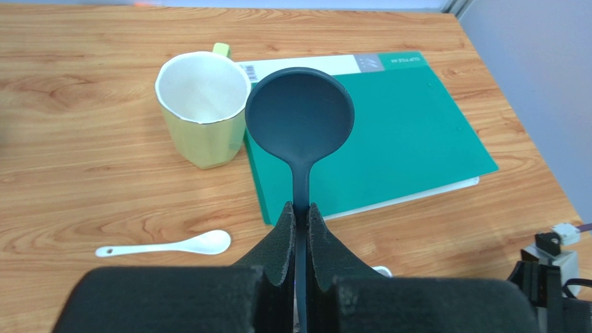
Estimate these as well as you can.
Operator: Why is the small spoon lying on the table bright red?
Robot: It isn't red; it's white.
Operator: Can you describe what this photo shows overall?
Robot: A dark gripper is holding a dark, round-ended utensil above a wooden table. On the table are a pale cup, a flat green item like a book or folder, and a small white spoon. Part of a small device with a cable shows at the right edge.
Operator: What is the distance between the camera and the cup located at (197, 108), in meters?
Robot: ~0.355 metres
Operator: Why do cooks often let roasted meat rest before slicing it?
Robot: Resting helps the meat keep more of its juices when it is cut.
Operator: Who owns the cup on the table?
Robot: The photo can't tell me that.
